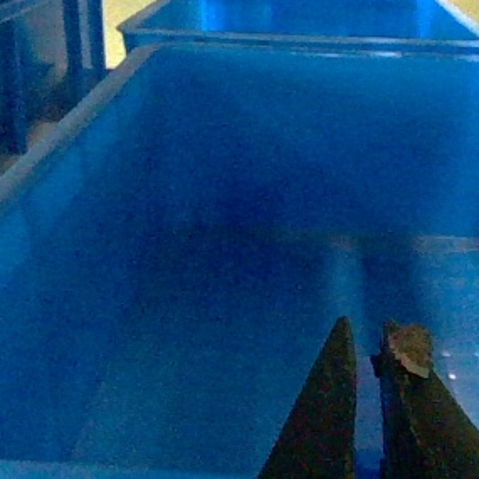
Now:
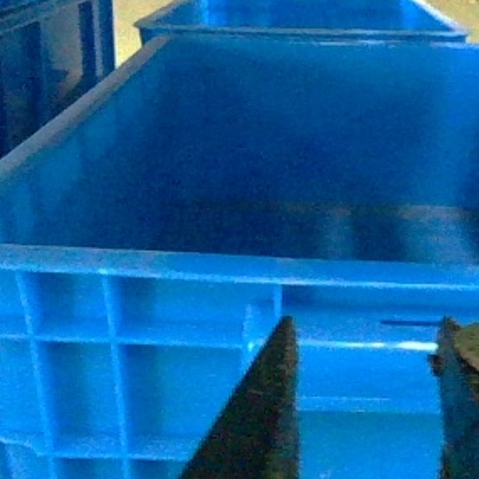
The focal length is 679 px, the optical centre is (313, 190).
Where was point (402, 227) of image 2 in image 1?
[417, 265]
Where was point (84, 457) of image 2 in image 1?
out of view
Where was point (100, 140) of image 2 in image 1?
[58, 198]
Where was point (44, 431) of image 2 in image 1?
out of view
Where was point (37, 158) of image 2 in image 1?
out of view
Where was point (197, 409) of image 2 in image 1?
out of view
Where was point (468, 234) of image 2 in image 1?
out of view
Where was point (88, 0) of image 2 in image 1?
out of view
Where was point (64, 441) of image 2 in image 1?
out of view
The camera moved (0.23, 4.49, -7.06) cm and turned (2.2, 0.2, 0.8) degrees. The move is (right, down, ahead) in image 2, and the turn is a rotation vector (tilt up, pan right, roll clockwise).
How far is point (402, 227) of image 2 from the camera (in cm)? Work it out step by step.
Match in image 1: (417, 265)
Lens distortion: small
With the camera's turn undone = (417, 265) rotated by (-2.2, -0.2, -0.8) degrees = (416, 290)
Disparity in y = 290 - 227 = 63 px
Pixels from centre = 290 - 190 = 100 px
Depth = (focal length * move down - pixels from centre * move ahead) / disparity = (679 * 4.49 - 100 * (-7.06)) / 63 = (3048.71 - (-706)) / 63 = 3754.71 / 63 = 59.6 cm
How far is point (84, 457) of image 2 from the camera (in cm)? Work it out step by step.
Match in image 1: out of view, so can't triangulate
Estimated depth: about 22.8 cm
